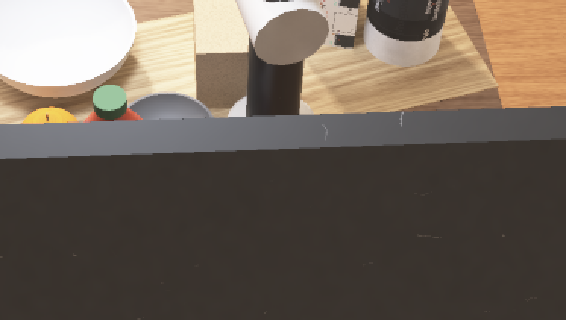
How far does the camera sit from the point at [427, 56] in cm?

Roughly 128.8 cm.

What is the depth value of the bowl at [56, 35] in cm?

Roughly 128.4 cm.

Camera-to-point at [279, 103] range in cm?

Roughly 112.1 cm.

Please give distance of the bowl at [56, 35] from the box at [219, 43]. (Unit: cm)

Roughly 21.7 cm.

